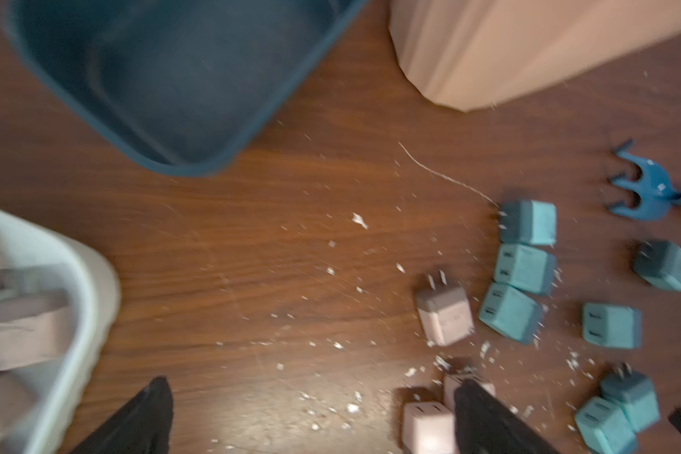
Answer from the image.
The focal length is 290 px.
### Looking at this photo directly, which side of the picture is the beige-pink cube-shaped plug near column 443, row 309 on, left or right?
right

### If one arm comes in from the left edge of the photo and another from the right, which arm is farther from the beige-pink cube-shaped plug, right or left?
left

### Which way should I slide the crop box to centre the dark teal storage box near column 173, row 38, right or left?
left

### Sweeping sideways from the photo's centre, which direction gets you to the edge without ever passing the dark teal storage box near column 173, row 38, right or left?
right

